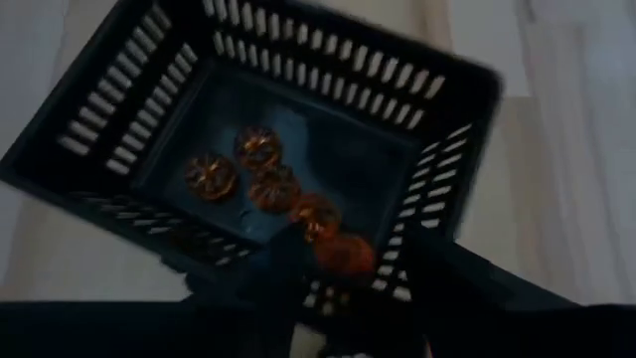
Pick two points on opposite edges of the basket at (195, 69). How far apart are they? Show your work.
Real size ≈ 15.4 cm
Edges: (66, 74), (461, 212)
Apparent size = √((461 - 66)² + (212 - 74)²) = 418 px
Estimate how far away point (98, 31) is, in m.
0.126
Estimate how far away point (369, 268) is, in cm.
14.3
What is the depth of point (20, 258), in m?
0.152
